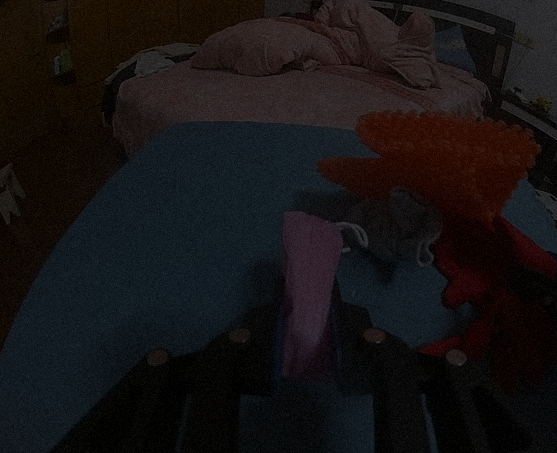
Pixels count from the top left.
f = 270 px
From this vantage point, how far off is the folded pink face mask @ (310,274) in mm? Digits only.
111
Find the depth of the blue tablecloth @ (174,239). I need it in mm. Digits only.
219
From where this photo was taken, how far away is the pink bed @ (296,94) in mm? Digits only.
645
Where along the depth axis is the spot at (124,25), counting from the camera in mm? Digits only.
1767
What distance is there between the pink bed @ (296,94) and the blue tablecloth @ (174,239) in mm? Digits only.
569
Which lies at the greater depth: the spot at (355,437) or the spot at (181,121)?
spot at (181,121)
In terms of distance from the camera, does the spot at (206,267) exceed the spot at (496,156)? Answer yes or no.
Yes
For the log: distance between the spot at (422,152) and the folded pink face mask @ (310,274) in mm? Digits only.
86
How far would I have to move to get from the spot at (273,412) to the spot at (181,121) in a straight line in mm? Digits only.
605
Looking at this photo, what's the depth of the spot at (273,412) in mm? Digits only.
122
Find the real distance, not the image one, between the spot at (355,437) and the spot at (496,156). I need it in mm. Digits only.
164
